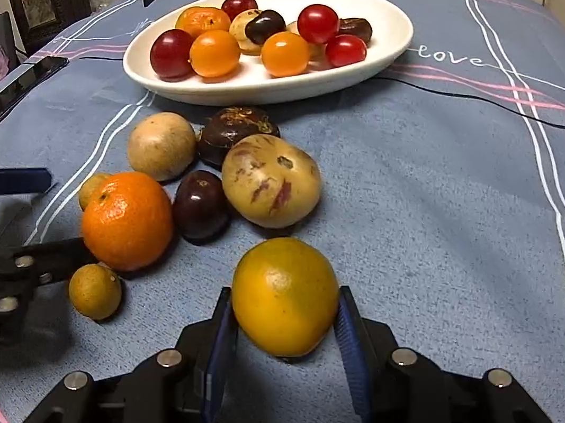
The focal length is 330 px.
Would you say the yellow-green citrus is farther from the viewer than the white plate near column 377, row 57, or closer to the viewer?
closer

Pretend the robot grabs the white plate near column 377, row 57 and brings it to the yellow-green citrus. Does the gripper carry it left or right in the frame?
left

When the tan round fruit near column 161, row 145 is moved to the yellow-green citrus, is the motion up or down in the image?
down

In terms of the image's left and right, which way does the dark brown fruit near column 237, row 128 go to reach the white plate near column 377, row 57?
right

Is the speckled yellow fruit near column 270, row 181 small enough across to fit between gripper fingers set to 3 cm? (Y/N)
N

